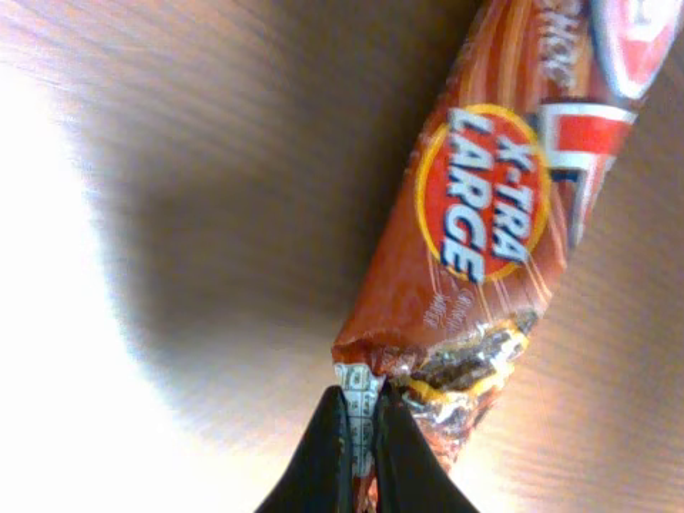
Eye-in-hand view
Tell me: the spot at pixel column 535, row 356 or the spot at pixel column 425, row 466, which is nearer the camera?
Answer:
spot at pixel column 425, row 466
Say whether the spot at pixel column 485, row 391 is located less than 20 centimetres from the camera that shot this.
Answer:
Yep
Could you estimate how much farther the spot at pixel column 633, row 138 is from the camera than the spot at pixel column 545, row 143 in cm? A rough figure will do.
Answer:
5
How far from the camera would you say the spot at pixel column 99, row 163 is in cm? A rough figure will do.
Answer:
9
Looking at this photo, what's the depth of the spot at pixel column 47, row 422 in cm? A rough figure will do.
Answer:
10
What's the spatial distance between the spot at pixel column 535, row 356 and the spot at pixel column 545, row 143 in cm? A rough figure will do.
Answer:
8
